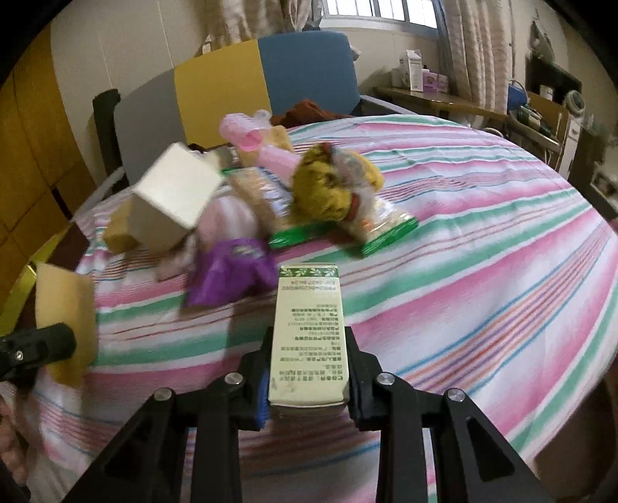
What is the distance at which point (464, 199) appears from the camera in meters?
0.21

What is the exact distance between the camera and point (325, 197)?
150mm

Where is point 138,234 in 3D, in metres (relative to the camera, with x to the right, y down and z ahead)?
(-0.146, -0.032, 0.167)

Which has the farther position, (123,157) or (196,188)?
(123,157)

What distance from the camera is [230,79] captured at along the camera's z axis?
686mm

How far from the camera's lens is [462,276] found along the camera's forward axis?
0.15 metres

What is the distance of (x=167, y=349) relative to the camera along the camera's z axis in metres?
0.14

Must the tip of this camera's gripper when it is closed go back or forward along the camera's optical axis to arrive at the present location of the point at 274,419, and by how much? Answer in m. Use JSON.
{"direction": "back", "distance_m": 0.026}

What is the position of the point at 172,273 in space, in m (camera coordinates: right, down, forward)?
(-0.115, 0.002, 0.181)

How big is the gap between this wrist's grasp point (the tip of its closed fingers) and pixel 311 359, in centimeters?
4.1

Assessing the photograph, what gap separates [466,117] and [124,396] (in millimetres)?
1226

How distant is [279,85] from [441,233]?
3.032 ft

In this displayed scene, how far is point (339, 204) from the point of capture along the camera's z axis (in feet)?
0.51

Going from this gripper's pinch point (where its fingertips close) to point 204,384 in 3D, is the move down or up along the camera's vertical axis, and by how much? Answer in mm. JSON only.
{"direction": "down", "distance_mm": 29}

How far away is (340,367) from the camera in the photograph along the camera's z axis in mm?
86

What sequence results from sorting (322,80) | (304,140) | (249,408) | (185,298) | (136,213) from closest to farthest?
(249,408)
(136,213)
(185,298)
(304,140)
(322,80)

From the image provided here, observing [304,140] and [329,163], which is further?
[304,140]

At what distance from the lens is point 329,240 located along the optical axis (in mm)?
193

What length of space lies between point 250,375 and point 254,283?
0.08 m

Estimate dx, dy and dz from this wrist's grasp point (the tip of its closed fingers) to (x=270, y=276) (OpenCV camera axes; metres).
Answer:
(-0.024, -0.033, 0.022)

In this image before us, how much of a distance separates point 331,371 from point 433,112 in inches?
38.81

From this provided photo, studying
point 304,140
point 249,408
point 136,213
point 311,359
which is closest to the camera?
point 249,408

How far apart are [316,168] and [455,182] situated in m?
0.21

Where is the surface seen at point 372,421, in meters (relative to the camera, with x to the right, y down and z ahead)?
(0.021, 0.049, 0.064)

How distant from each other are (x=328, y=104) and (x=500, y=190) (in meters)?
0.83

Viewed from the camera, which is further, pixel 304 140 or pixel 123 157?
pixel 123 157

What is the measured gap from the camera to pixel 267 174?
21.2cm
